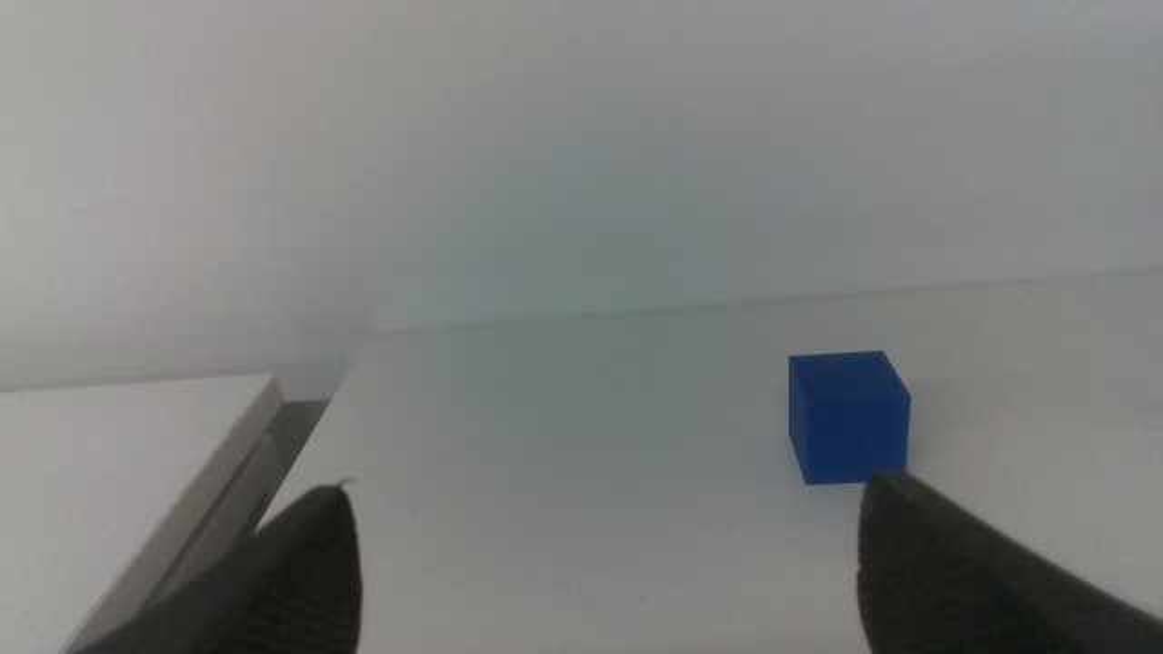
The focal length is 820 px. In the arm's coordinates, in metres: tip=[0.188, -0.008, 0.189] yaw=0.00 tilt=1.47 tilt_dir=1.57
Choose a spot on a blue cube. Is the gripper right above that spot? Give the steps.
Blue cube: at (849, 416)
Spot straight below the gripper: below the picture
Error right in the picture ≈ 0.119 m
Error up in the picture ≈ 0.244 m
Picture right, in the arm's axes = (cos(yaw), sin(yaw)) = (cos(0.00), sin(0.00)) = (1.000, 0.000)
Picture up, in the arm's axes = (-sin(yaw), cos(yaw)) = (0.000, 1.000)
Move = error right × picture right + error up × picture up = 0.119 × (1.000, 0.000) + 0.244 × (0.000, 1.000) = (0.119, 0.244) m
Goal = tip + move = (0.188, -0.008) + (0.119, 0.244) = (0.307, 0.236) m
Distance to move = √(0.119² + 0.244²) = 0.271 m
Lined up (within 0.02 m)? 0.271 ≥ 0.02, so no
